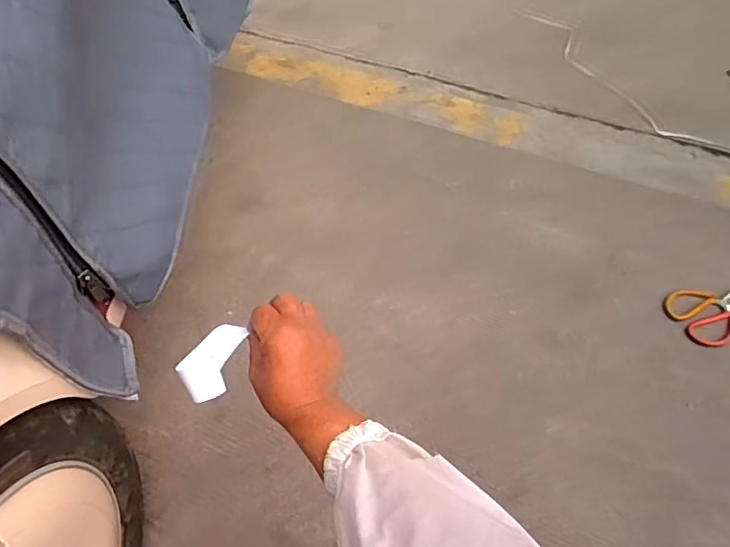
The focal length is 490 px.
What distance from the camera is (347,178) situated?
1054mm

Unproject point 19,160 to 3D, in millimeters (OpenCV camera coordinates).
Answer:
(-280, -92, 412)

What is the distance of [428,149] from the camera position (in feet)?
3.49

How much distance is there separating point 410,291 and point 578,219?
35.2 centimetres

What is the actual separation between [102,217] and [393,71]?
96.8 centimetres

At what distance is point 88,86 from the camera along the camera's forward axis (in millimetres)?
560

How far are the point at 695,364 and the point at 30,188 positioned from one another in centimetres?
91.5

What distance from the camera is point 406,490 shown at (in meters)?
0.33

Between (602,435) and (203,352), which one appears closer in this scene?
(203,352)

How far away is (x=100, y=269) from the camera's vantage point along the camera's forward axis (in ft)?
1.66

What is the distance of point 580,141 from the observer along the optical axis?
40.81 inches

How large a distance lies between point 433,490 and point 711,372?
0.67 m

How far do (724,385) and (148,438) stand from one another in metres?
0.89

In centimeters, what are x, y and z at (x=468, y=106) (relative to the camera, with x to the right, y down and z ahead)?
(25.9, -41.6, 120.1)

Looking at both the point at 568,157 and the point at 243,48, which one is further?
the point at 243,48

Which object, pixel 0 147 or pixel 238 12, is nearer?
pixel 0 147

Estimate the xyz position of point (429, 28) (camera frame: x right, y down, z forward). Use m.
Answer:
(0.195, -0.733, 1.447)

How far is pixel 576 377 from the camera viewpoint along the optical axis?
2.384 feet

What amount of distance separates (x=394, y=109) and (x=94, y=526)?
101.1 cm

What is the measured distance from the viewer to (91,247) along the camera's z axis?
499 mm

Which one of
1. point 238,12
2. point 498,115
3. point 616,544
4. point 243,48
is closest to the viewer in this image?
point 616,544

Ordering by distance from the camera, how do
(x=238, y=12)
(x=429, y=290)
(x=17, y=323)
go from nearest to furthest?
(x=17, y=323), (x=429, y=290), (x=238, y=12)

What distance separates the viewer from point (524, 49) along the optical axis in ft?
4.42
